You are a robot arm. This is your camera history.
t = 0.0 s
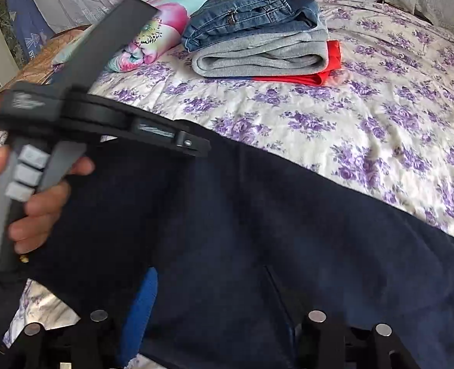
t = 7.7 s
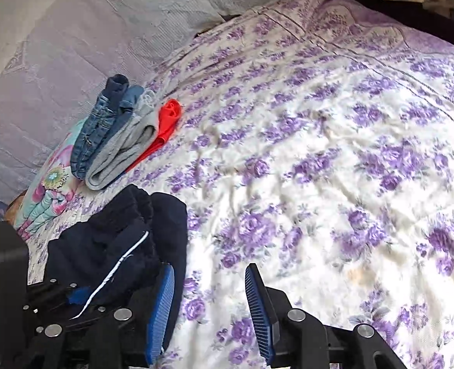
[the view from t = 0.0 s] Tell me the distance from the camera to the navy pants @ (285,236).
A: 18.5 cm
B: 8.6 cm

A

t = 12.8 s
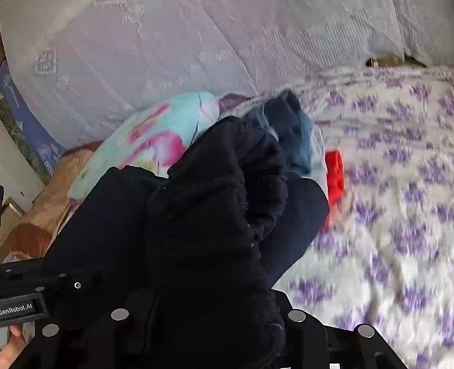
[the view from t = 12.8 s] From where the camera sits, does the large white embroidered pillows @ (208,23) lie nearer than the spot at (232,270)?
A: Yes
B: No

B

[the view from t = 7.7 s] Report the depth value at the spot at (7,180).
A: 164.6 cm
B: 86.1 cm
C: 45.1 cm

B

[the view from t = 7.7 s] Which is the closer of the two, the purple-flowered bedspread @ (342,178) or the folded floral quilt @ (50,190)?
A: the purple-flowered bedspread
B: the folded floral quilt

A

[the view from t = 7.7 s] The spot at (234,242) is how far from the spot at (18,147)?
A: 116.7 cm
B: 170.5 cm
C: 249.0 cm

A

